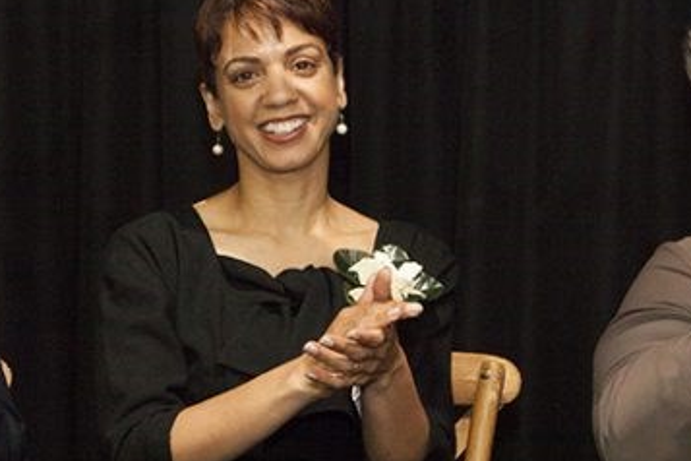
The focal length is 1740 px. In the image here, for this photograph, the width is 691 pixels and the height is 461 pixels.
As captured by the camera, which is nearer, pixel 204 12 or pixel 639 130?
pixel 204 12

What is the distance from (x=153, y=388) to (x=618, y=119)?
3.72 feet

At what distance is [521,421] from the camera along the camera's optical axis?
325 cm

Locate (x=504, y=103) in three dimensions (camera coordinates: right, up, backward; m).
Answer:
(0.29, 0.23, -3.23)

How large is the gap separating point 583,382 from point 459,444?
0.57 metres

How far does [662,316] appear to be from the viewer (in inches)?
101

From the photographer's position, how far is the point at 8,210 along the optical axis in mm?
3294

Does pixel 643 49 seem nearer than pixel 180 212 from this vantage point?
No

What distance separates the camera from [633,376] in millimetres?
2413

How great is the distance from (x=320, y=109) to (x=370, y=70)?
57cm

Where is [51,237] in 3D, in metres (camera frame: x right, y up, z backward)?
(-0.56, -0.01, -3.31)

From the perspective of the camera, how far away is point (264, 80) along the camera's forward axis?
2654 millimetres

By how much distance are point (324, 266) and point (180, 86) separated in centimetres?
70

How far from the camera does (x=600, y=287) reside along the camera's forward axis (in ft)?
10.6

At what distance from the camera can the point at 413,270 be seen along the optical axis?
2351 millimetres

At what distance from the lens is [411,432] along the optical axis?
2.46 metres

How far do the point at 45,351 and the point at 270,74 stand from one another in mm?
936

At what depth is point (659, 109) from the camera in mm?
3240

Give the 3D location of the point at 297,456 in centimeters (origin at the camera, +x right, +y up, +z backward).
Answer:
(-7, -33, -255)

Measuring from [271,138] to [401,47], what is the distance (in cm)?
67

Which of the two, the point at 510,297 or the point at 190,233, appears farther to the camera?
the point at 510,297
